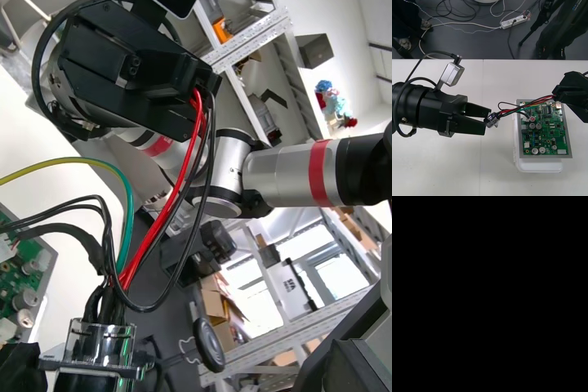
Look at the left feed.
[request] Compared to point [97, 72], how much farther from the lens is point [317, 321]? (Unit: meters)
[reply] 2.38 metres
[request] Between point [111, 20] and point [337, 24], which is nearer the lens?
[reply] point [111, 20]
[request] depth check: point [231, 117] beyond point [192, 122]?
[reply] yes
[request] Kindly provide the distance between point [317, 321] and point [231, 117]. (Unit: meters)
[reply] 1.97 metres
[request] camera to point [311, 8] distance pls
(Unit: meters)
[reply] 2.75 metres
[request] Any idea how far point [97, 72] is from point [192, 122]? (Unit: meters)
[reply] 0.08 metres
